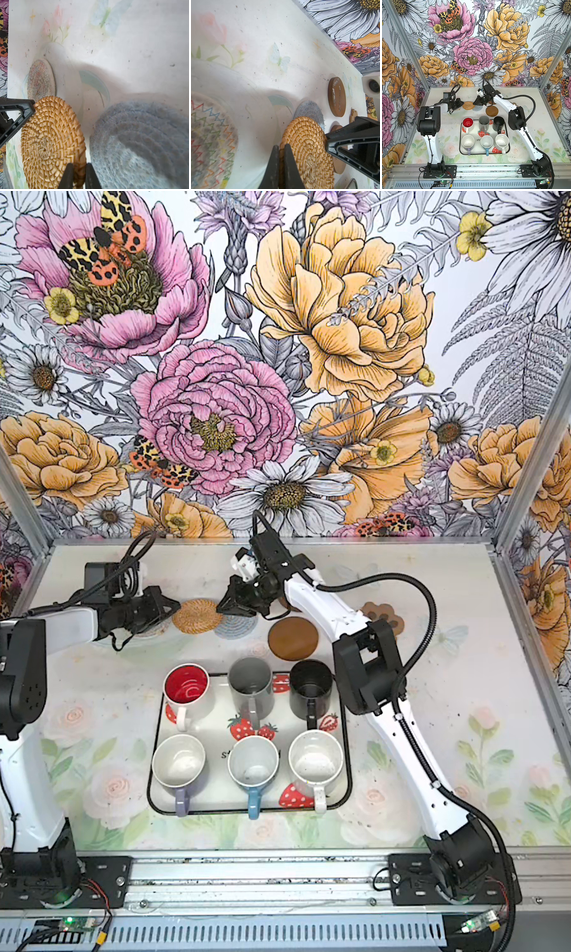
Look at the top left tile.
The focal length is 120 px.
In image space from the wrist cam, does the gripper go up or down toward the speckled coaster @ (40, 82)? Answer: up
Determine whether the grey woven coaster @ (150, 145) is within 130mm of the end-effector fingertips. Yes or no? Answer: yes
Moving forward 230mm along where it's aimed, does the hand stay short of the speckled coaster @ (40, 82)? Yes or no? Answer: no
need to line the fingers up with the speckled coaster @ (40, 82), which way, left or right? Answer: left
